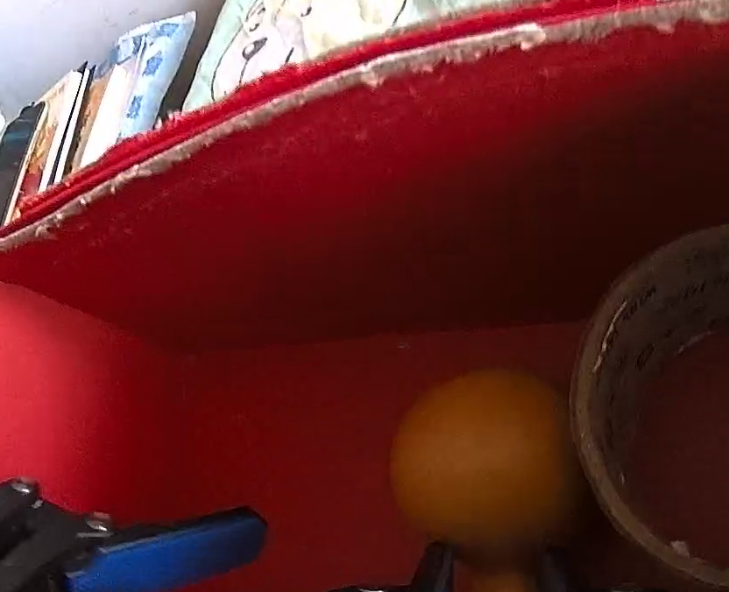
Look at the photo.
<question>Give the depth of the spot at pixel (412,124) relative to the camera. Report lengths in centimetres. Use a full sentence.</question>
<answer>The spot at pixel (412,124) is at a depth of 12.5 cm.</answer>
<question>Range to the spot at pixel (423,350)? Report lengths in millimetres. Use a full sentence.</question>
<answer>The range from the camera to the spot at pixel (423,350) is 239 mm.</answer>
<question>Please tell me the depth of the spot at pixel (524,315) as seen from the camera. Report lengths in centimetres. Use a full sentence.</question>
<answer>Along the camera's viewing axis, the spot at pixel (524,315) is 21.1 cm out.</answer>
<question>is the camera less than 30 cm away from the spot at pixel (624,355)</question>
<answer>Yes</answer>
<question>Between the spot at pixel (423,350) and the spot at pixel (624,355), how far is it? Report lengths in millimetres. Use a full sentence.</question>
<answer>The real-world distance between the spot at pixel (624,355) and the spot at pixel (423,350) is approximately 94 mm.</answer>
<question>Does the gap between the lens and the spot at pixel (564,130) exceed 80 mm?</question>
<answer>Yes</answer>
